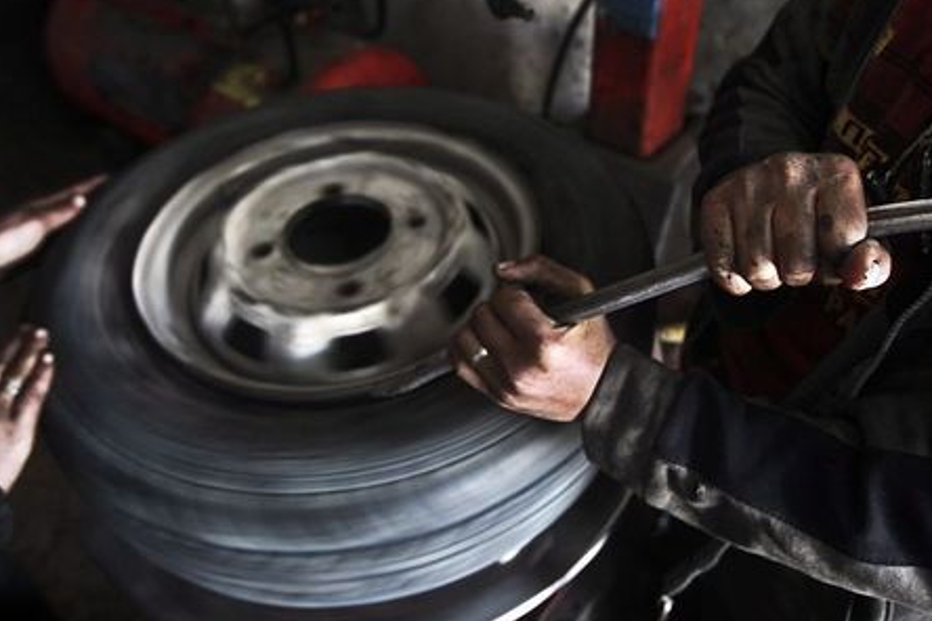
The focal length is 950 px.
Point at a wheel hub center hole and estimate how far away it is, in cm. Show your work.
Position in the image: (339, 229)
Endpoints: (286, 240), (389, 219)
Apparent span = √((389 − 286)² + (240 − 219)²) = 105 px
True span ≈ 10.9 cm
Distance from the camera = focal length × true span / apparent span = 950 × 10.9 / 105 = 98.6 cm
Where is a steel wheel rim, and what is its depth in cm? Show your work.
Position in the image: (330, 257)
Endpoints: (141, 315), (532, 198)
Apparent span = √((532 − 141)² + (315 − 198)²) = 408 px
True span ≈ 39.7 cm
Distance from the camera = focal length × true span / apparent span = 950 × 39.7 / 408 = 92.4 cm
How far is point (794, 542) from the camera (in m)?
0.682
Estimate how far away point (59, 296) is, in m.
0.885
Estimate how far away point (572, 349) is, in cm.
73.5
